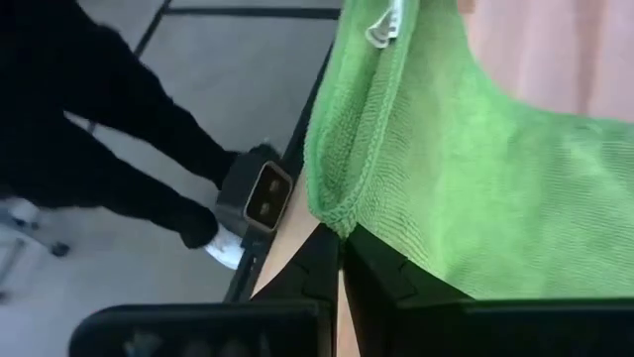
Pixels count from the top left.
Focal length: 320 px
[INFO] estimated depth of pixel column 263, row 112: 1.41 m.
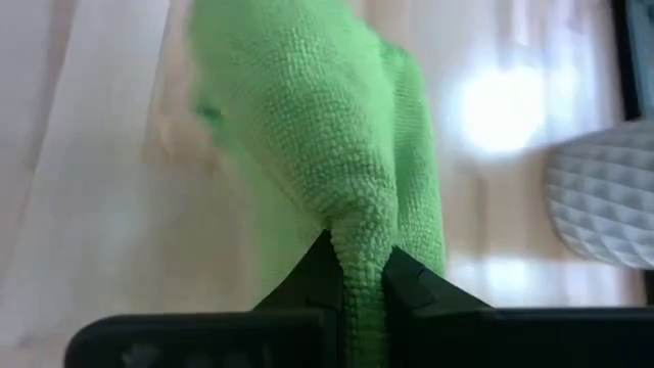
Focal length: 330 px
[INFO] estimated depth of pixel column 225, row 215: 0.19 m.
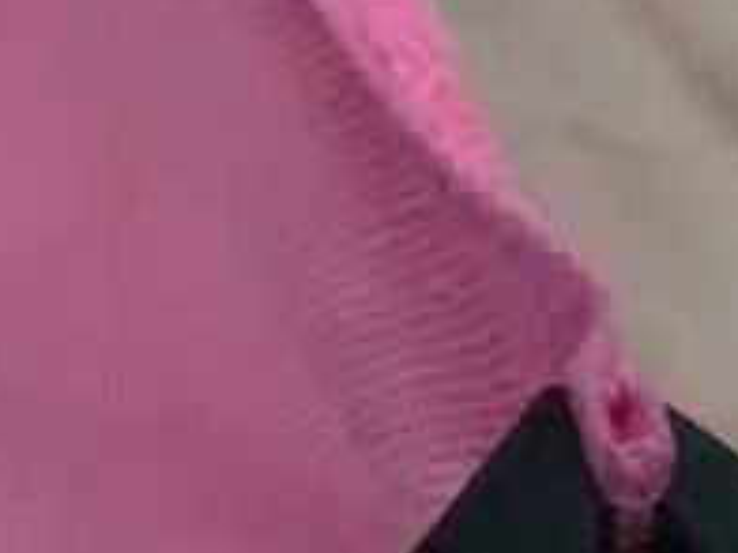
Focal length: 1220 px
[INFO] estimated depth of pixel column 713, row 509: 0.08 m.
